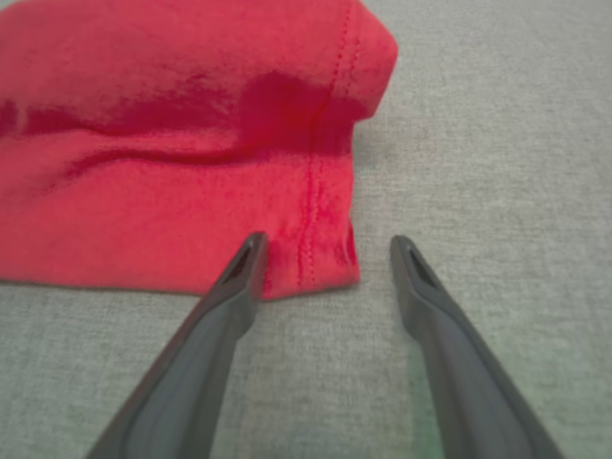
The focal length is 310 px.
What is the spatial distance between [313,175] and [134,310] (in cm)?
7.6

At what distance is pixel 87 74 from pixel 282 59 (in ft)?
0.204

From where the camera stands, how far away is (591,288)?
87 mm

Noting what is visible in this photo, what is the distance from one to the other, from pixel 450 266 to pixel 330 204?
4.5cm

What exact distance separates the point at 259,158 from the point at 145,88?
4.2 cm

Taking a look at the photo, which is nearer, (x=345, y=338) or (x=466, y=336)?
(x=466, y=336)

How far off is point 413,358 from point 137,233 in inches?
3.90

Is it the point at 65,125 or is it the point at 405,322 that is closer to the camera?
the point at 405,322

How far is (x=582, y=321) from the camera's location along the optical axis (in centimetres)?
8.3

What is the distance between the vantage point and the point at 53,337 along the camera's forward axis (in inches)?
4.12

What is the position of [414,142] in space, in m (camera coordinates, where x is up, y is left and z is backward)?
(0.037, -0.046, -0.128)

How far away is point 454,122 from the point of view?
131mm

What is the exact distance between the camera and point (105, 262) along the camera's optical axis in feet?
0.365

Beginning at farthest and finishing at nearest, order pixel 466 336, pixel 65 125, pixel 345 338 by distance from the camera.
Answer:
pixel 65 125 → pixel 345 338 → pixel 466 336

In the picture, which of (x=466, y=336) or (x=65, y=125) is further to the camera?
(x=65, y=125)

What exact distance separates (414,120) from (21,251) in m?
0.160

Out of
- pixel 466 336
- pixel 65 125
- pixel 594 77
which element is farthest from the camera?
pixel 594 77

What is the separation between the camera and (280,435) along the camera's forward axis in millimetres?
82

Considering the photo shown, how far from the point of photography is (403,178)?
11.8 cm

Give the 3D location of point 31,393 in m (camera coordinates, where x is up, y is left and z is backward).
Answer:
(-0.049, 0.083, -0.096)

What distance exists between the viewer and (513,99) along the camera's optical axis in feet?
0.447

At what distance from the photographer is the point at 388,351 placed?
88 mm

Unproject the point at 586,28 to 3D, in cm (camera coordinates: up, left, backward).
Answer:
(12.7, -17.5, -17.2)
